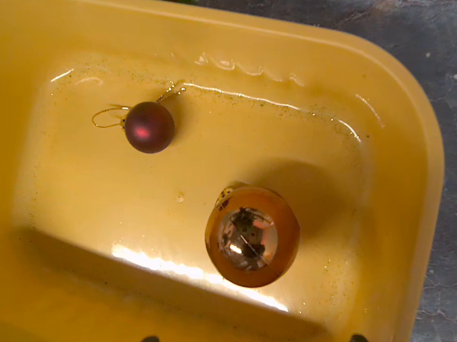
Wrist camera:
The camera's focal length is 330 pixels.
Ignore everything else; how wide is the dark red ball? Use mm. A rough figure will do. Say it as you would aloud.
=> twenty-seven millimetres
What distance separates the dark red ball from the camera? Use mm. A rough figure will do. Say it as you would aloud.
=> one hundred eighty-three millimetres
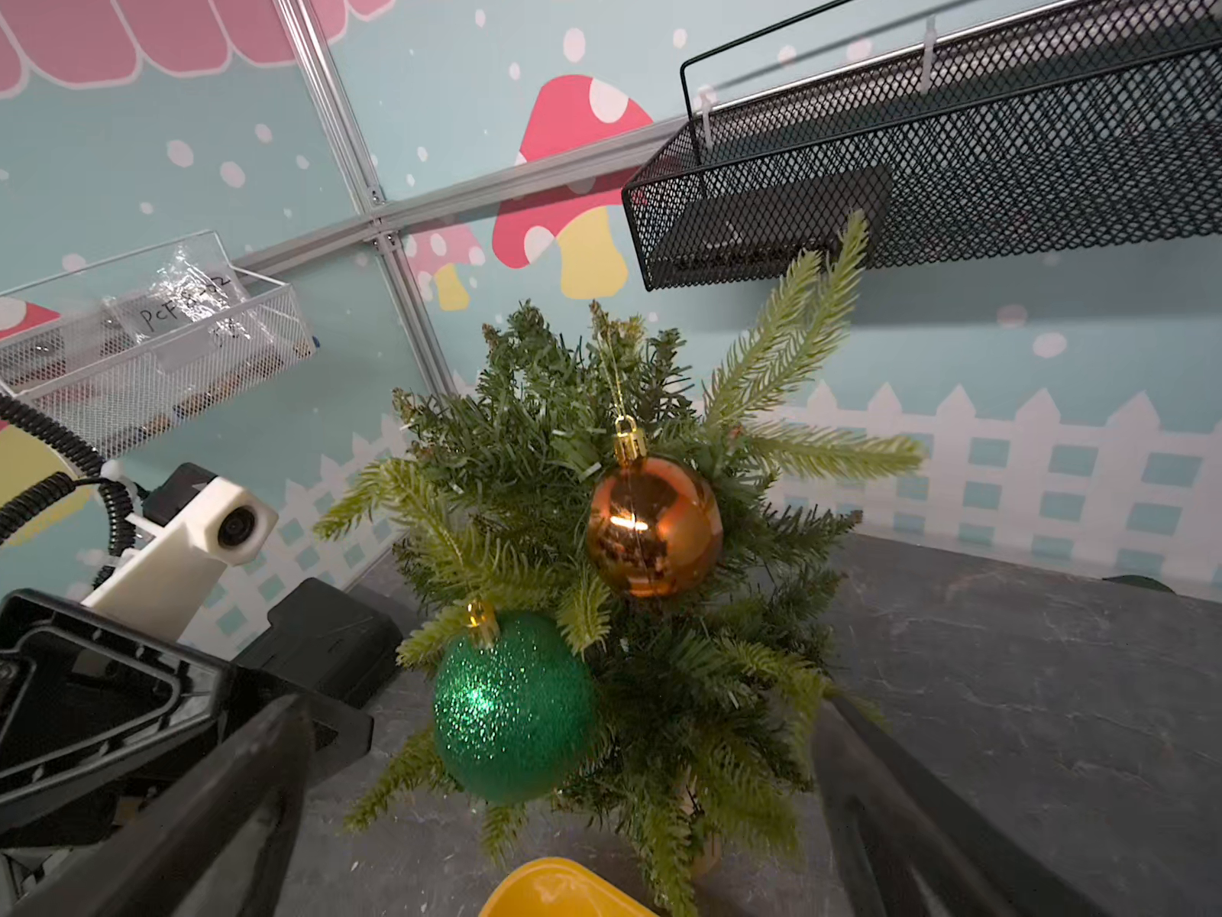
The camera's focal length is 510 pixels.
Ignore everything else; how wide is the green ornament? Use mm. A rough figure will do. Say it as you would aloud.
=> fifty-five millimetres
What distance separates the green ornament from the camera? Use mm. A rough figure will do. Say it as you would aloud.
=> one hundred sixty-seven millimetres
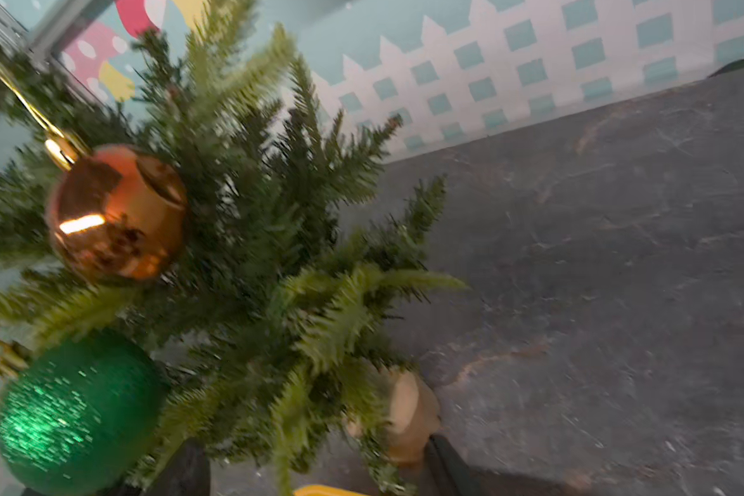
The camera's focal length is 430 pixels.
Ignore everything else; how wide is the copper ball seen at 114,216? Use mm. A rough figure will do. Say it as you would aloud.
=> forty-five millimetres
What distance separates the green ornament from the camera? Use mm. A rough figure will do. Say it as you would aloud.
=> one hundred fifty-two millimetres
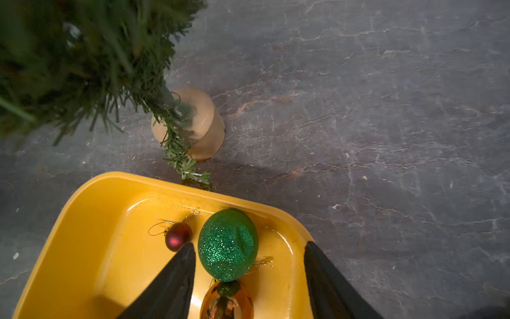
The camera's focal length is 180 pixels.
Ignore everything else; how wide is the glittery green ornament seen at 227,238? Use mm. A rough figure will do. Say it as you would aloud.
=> fifty-three millimetres
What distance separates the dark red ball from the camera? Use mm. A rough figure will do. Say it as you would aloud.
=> one hundred eighty-eight millimetres
